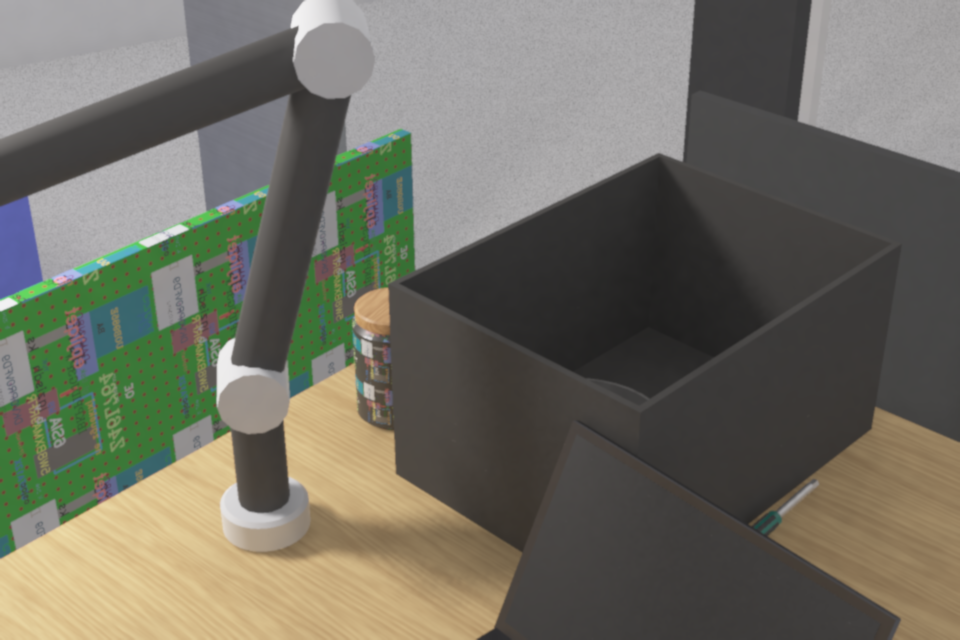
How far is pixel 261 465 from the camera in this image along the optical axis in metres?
1.354

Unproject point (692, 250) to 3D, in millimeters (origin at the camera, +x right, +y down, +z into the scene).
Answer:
(233, -76, 1630)

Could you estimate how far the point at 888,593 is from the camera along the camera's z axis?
4.387ft

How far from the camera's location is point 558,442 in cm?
128.6

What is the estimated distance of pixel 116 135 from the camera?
1133mm

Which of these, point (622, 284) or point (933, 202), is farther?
point (933, 202)

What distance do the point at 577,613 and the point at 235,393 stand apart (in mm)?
351

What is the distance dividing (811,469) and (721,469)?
183mm

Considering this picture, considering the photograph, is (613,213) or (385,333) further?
(613,213)

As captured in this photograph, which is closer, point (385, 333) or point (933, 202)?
point (385, 333)

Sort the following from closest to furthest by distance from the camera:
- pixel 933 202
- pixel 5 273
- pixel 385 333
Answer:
pixel 385 333 → pixel 933 202 → pixel 5 273

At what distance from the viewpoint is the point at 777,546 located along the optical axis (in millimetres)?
1104

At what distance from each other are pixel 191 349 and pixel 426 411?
48.4 cm

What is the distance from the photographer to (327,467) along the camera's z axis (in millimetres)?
1500

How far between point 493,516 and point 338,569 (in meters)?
0.153

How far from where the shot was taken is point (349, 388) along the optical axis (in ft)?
5.323

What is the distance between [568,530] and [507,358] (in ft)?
0.525

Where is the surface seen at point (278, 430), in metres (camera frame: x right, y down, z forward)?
(-0.183, 0.100, 1.348)

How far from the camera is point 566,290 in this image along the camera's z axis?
1577mm

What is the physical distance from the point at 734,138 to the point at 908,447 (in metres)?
0.612

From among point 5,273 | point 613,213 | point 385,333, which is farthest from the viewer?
point 5,273

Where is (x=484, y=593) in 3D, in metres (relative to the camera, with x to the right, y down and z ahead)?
(0.004, 0.246, 1.339)

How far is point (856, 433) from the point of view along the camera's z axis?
1.530 metres
